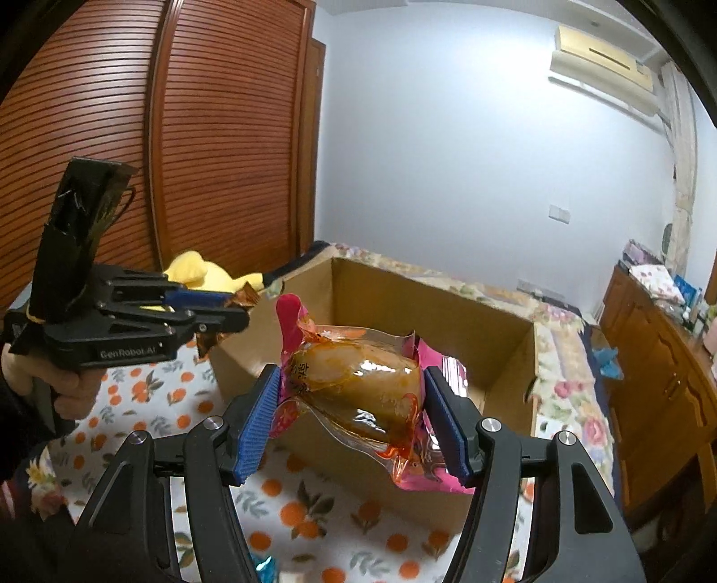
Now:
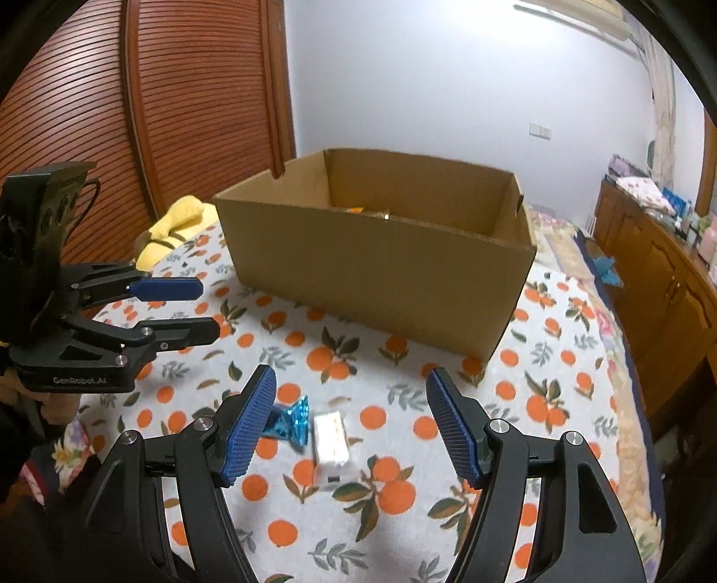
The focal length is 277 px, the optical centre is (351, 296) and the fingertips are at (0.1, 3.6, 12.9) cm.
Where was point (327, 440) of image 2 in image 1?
out of view
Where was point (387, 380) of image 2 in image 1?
[353, 546]
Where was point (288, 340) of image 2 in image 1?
[265, 487]
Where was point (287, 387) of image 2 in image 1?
[259, 535]
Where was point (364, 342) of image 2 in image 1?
[338, 504]
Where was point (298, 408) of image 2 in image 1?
[265, 567]
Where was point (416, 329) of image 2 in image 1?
[391, 497]
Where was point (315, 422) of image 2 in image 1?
[280, 576]
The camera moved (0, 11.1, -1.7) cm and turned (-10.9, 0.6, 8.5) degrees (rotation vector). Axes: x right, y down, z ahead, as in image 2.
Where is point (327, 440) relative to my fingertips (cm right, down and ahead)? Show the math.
Match in image 1: out of view, so can't triangulate
Depth ≈ 17.3 cm
Right of the camera ≈ -1.6 cm
Down from the camera ≈ 9.9 cm
Offset = (right, down, depth) - fingertips = (-1.6, 9.9, 17.3) - (0.1, 3.6, 12.9) = (-1.7, 6.3, 4.4) cm
Between the fingers? no
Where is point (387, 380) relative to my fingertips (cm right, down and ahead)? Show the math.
Match in image 1: (353, 546)
Lens distortion: too large to triangulate
Depth ≈ 22.3 cm
Right of the camera ≈ 3.0 cm
Down from the camera ≈ 7.0 cm
Offset = (right, down, depth) - fingertips = (3.0, 7.0, 22.3) - (0.1, 3.6, 12.9) = (2.9, 3.4, 9.4) cm
Between the fingers? no
